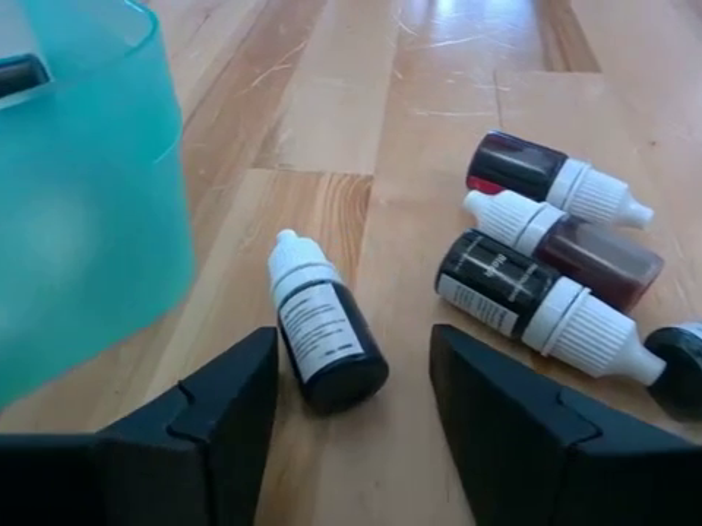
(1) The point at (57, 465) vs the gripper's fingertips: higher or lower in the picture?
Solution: lower
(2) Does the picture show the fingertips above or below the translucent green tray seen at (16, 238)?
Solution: below
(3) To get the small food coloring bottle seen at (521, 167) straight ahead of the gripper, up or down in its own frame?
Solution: up
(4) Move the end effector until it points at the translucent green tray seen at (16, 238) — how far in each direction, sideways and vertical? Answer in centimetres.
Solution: 6.5 left / 3.1 up
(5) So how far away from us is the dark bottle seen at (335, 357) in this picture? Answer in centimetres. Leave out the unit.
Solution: 9.4
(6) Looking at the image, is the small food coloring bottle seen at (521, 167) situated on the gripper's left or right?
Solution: right
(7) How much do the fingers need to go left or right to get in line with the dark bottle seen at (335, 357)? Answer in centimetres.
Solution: 0.6 left
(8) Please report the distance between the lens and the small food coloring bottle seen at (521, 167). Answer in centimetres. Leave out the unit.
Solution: 13.3
